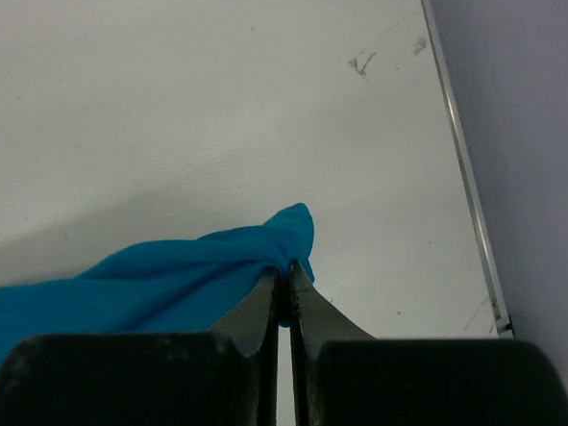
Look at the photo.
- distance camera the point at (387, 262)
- Around 44.7 cm.
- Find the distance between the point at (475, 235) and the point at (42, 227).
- It comes to 49.6 cm.
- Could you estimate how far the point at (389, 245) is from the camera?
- Somewhere near 44.7 cm.
